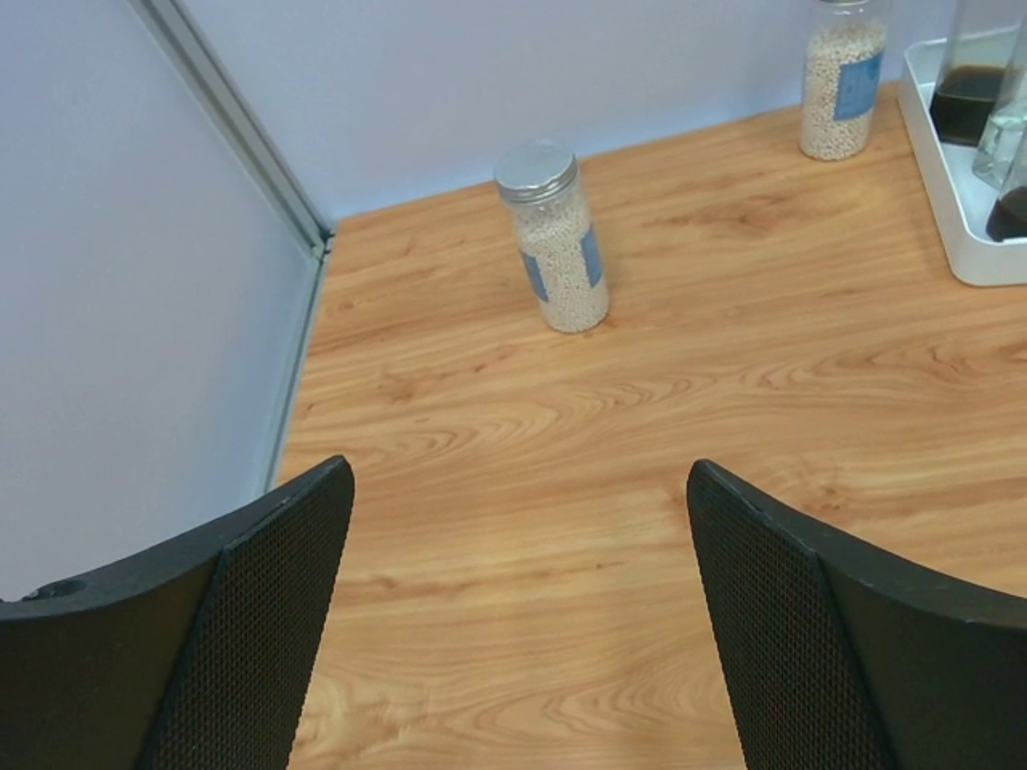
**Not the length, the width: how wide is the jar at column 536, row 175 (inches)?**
2.1

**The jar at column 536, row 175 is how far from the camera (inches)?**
16.7

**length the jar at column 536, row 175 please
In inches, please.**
6.0

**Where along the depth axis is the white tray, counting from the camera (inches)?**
16.8

